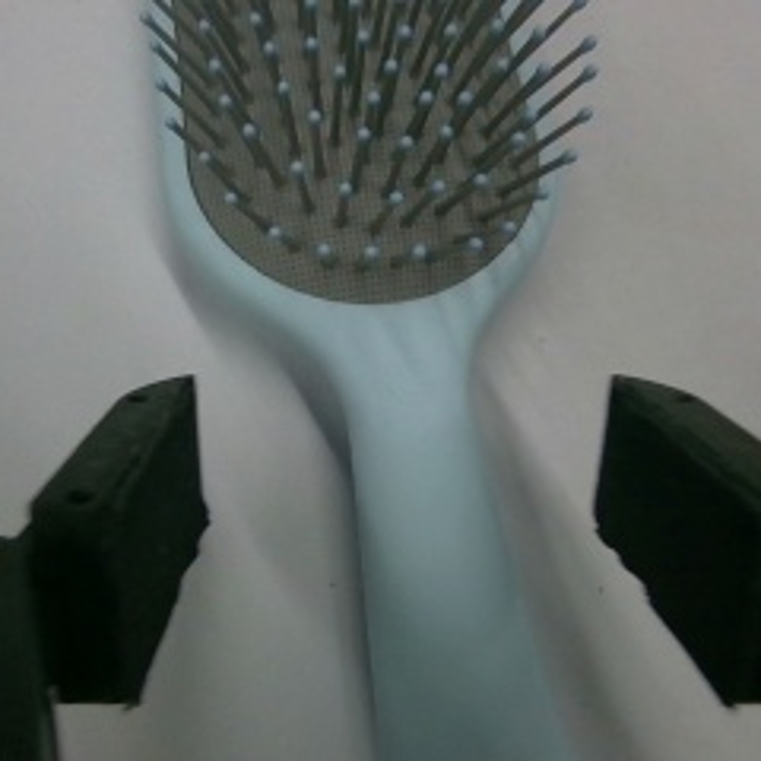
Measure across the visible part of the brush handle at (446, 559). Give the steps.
Actual span ≈ 2.4 cm
Opposite edges: (364, 576), (504, 548)
Apparent span = √((504 − 364)² + (576 − 548)²) = 143 px
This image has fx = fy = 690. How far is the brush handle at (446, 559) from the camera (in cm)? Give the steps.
Distance from the camera = focal length × actual span / apparent span = 690 × 2.4 / 143 = 11.6 cm
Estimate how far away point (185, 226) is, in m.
0.14
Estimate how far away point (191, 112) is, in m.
0.14
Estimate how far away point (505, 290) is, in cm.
13.1
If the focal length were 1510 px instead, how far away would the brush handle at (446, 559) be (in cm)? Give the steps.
Distance from the camera = focal length × actual span / apparent span = 1510 × 2.4 / 143 = 25.3 cm
